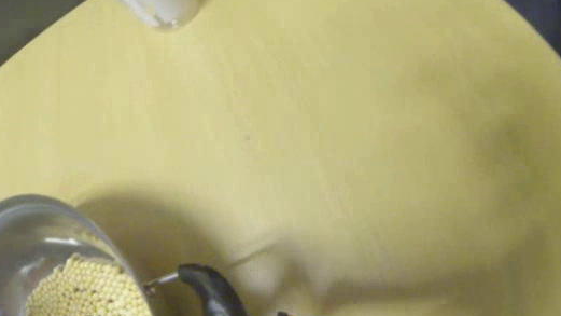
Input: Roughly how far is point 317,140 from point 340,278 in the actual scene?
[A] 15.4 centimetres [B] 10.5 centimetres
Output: B
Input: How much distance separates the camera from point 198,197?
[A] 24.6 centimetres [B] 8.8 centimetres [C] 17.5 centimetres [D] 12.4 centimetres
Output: A
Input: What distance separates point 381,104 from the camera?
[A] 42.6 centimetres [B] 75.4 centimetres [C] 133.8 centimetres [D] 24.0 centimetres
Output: D
